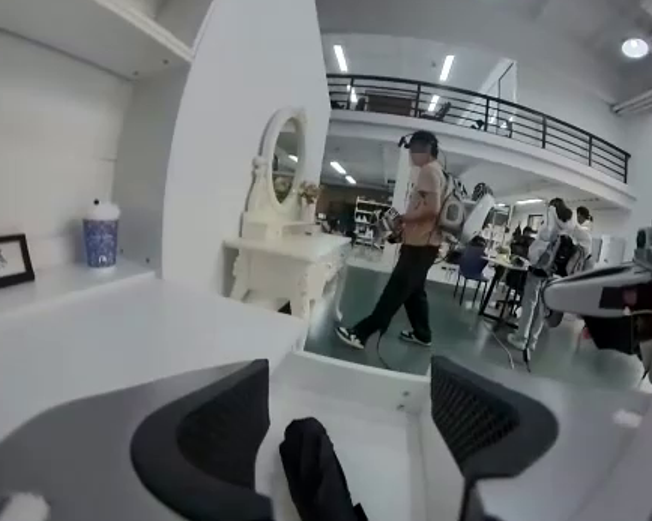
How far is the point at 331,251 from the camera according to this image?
4.137 feet

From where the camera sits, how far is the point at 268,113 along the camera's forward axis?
1.128m

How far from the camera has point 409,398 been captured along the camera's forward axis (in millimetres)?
344

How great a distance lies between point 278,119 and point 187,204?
2.464 feet

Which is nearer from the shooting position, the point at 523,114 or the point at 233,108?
the point at 233,108

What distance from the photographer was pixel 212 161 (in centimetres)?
85.3

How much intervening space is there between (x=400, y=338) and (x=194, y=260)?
1.762 meters

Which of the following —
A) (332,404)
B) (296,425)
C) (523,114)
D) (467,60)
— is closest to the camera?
(296,425)

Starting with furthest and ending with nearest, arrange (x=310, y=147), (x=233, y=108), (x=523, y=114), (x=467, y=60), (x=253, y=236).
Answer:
(x=467, y=60)
(x=523, y=114)
(x=310, y=147)
(x=253, y=236)
(x=233, y=108)

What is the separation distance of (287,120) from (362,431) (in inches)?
62.47

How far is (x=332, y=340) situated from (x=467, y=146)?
398.4 centimetres

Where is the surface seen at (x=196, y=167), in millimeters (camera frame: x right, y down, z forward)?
(-500, -345, 775)

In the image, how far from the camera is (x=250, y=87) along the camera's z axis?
2.987 ft

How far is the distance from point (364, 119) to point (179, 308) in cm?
436.2

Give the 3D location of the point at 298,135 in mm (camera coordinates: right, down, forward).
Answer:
(-217, -893, 1502)

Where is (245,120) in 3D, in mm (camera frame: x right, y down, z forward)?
(-403, -665, 968)

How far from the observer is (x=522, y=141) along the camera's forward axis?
2.911m

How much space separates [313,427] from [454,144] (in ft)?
14.775

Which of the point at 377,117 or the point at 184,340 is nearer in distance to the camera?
the point at 184,340

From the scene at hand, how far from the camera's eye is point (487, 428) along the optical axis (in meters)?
0.047

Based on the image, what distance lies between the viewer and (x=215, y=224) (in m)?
0.974

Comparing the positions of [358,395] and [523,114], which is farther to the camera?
[523,114]

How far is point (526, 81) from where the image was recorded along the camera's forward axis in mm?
2807
